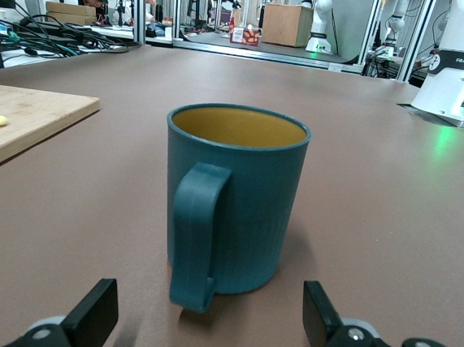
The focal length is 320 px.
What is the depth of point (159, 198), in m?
0.271
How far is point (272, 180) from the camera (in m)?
0.153
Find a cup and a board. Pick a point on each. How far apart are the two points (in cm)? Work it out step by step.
Cup: at (237, 195), depth ~ 15.1 cm
Board: at (19, 122), depth ~ 34.8 cm
Offset in the image plane ~ 24.8 cm
Depth offset = 34.8 - 15.1 = 19.7 cm
Total distance = sqrt(offset in the image plane**2 + depth offset**2) = sqrt(24.8**2 + 19.7**2) = 31.7 cm
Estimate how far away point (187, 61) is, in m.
1.117
